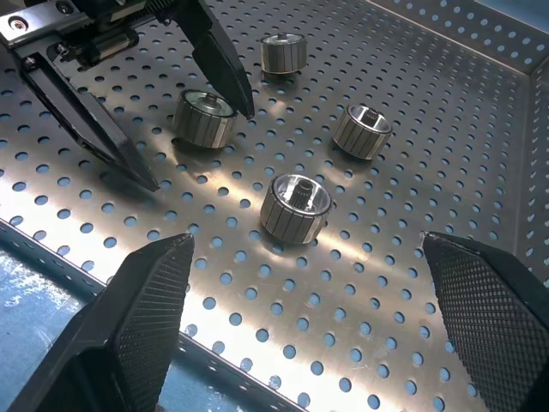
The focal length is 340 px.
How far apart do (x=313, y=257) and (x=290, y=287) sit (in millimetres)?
27

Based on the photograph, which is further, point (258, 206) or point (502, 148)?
point (502, 148)

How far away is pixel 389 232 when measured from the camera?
0.244 metres

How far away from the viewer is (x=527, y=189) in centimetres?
29.5

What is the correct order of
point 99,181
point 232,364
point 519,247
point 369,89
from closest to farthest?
point 232,364 → point 99,181 → point 519,247 → point 369,89

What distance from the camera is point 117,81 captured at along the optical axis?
0.257m

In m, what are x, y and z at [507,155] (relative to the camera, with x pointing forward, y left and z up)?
(0.332, -0.237, 0.049)

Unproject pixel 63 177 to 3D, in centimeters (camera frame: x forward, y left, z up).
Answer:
(20.5, 12.4, 1.7)

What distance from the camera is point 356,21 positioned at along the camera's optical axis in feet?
1.288

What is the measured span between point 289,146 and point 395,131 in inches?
4.42

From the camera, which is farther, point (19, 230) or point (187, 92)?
point (187, 92)

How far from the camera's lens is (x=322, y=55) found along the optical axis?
0.336 metres

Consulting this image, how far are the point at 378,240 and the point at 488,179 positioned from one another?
0.147 m

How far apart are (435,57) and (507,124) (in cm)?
11.5

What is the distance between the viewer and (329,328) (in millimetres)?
195

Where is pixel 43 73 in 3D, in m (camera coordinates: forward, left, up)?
(0.154, 0.103, 0.060)

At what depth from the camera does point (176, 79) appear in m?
0.274

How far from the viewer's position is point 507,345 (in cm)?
6.7

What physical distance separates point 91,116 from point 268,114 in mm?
141

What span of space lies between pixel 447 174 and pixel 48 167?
0.303 metres

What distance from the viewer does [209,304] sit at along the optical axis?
18.7 cm

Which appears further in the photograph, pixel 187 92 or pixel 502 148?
pixel 502 148

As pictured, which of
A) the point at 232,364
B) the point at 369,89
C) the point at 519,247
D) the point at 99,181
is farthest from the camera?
the point at 369,89
